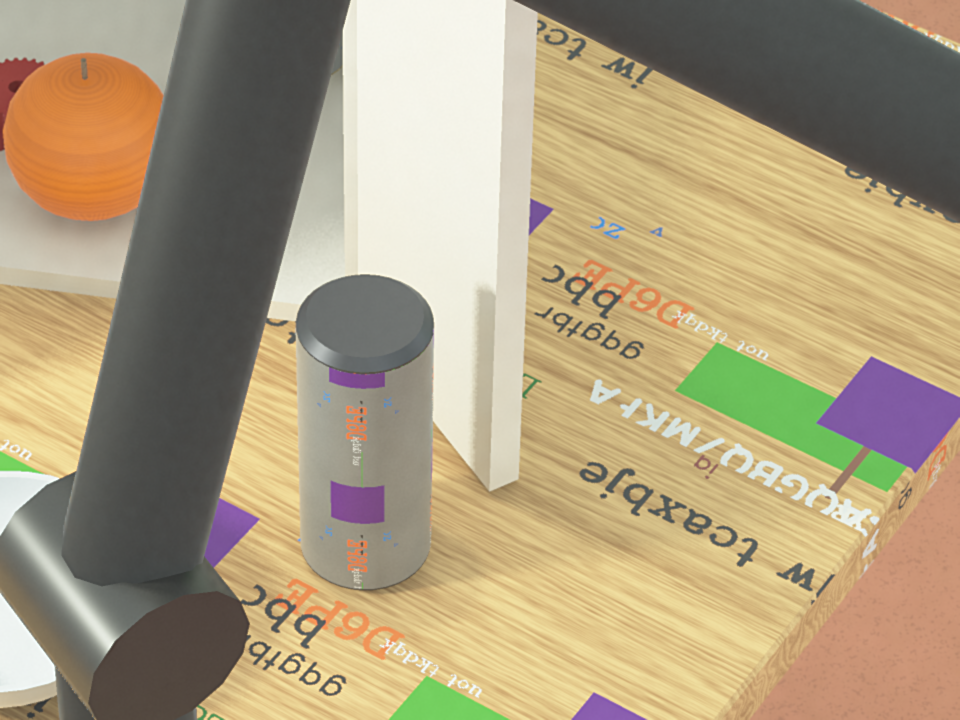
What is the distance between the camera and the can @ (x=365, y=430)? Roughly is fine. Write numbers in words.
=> One hundred forty-two centimetres
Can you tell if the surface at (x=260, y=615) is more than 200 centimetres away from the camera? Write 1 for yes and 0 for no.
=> 0
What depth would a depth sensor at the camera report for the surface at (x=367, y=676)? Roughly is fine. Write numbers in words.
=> One hundred forty-six centimetres
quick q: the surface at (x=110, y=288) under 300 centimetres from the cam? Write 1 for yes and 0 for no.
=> 1
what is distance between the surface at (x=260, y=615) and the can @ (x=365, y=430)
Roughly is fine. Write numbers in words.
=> Eleven centimetres
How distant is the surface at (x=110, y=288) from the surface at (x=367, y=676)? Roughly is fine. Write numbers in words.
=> Twenty-four centimetres
